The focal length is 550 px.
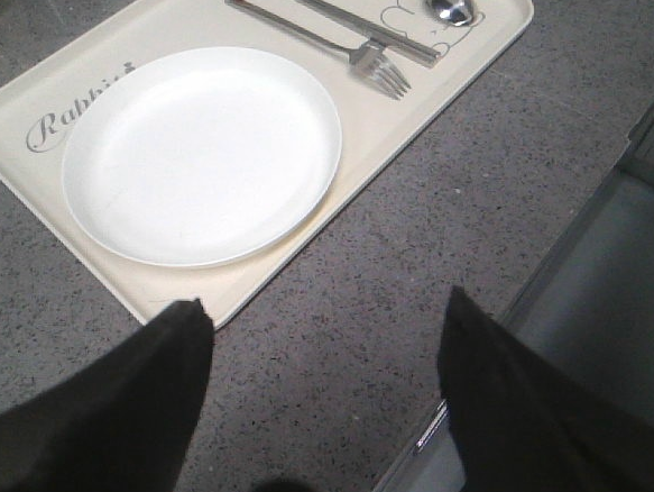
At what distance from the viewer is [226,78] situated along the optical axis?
40.6 centimetres

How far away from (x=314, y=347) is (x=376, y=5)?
0.293m

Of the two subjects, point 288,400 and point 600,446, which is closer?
point 600,446

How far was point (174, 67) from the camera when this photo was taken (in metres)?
0.403

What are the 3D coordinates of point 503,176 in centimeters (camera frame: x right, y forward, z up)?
(11.5, 35.8, 4.5)

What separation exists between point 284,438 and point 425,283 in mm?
116

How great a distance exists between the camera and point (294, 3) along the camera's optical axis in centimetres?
45.3

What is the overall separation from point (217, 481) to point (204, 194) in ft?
0.562

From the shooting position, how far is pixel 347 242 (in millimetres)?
342

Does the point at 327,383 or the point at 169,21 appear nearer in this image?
the point at 327,383

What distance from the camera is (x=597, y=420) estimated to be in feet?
0.249

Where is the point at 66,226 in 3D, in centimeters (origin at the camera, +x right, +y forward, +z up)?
(-16.7, 35.4, 1.3)

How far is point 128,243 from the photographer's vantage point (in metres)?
0.342

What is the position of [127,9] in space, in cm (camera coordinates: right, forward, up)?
(-16.4, 44.6, 19.4)

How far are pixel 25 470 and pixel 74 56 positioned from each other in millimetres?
441

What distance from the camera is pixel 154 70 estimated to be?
0.399 metres

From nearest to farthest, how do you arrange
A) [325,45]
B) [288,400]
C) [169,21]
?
1. [288,400]
2. [325,45]
3. [169,21]

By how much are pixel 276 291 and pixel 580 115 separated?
24.2cm

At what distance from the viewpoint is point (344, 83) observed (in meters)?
0.405

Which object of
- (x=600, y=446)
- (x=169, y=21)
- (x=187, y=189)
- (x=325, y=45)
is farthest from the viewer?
(x=169, y=21)

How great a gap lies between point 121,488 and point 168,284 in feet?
0.843

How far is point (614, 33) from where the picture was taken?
0.415 metres

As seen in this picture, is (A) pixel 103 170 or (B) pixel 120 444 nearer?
(B) pixel 120 444
